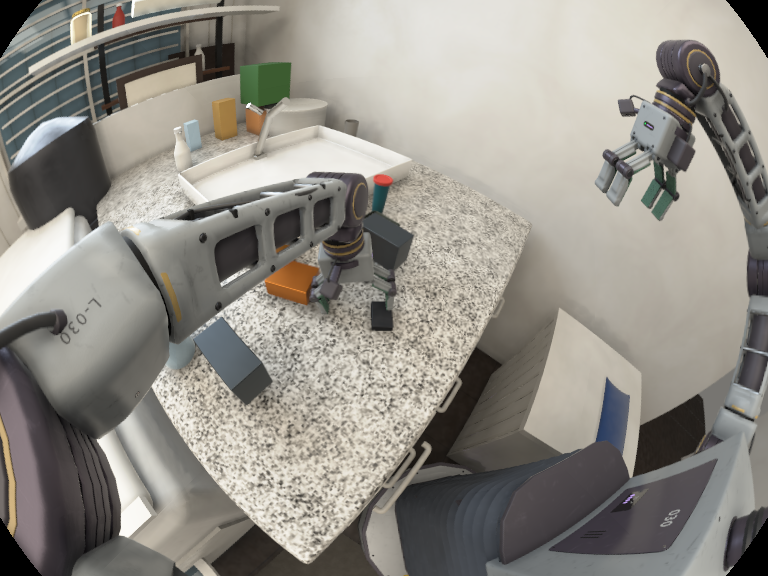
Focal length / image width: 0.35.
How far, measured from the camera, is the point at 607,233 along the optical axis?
2.567ft

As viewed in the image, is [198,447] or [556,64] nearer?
[198,447]

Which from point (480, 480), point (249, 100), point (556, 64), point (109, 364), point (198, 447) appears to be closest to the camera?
point (109, 364)

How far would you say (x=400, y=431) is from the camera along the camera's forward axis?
1.259 ft

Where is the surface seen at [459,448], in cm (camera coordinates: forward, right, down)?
(105.5, 34.7, 73.8)

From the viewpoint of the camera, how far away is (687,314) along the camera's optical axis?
630 millimetres

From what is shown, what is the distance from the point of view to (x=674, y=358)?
29.06 inches

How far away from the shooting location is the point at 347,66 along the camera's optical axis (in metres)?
1.008

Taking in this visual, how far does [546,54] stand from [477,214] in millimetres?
672

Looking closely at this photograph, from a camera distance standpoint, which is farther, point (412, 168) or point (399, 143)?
point (399, 143)

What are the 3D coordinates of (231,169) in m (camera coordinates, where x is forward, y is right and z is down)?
(0.792, -0.545, -0.423)

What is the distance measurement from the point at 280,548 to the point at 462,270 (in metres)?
1.355

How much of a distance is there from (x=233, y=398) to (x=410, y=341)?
0.331 metres

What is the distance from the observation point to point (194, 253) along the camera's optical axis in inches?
4.78

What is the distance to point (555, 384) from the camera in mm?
751

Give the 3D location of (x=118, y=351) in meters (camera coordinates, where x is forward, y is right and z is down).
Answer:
(0.067, -0.105, 0.025)

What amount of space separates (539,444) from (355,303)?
70.5cm

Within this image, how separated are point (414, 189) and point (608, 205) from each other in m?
0.750

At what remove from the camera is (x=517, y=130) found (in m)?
0.803

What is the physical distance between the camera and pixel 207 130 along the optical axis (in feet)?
3.459

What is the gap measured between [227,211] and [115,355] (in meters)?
0.109

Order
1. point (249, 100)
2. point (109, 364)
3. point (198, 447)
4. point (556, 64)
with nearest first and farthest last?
point (109, 364)
point (198, 447)
point (556, 64)
point (249, 100)

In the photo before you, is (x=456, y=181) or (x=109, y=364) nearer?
(x=109, y=364)
